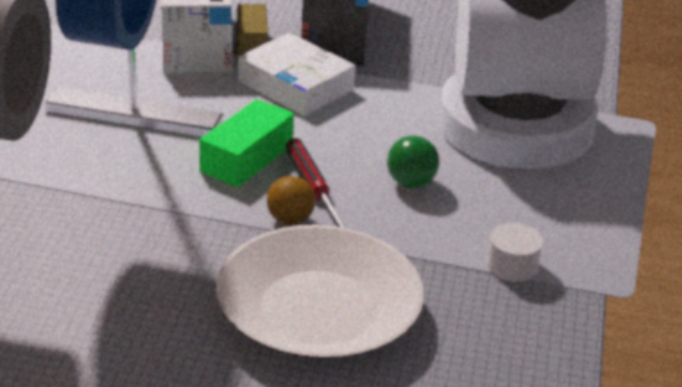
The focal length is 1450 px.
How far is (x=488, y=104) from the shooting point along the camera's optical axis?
1.268m

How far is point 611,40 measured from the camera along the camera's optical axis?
1460 mm

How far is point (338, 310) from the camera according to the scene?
1090 mm

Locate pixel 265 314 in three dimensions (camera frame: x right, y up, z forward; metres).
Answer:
(-0.056, -0.090, 1.081)

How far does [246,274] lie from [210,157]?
153 mm

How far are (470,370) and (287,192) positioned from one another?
21.2 centimetres

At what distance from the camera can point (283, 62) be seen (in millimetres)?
1339

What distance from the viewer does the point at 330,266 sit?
1.129m

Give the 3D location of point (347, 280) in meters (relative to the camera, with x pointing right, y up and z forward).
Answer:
(0.005, -0.067, 1.119)

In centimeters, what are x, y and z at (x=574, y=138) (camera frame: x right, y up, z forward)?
(19.9, 4.7, 125.4)

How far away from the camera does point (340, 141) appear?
1.284 metres

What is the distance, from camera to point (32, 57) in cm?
106.0

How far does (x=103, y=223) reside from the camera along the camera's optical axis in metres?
1.170

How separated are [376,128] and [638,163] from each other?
9.01 inches

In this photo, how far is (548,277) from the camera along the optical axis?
1140 millimetres

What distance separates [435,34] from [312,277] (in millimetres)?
418
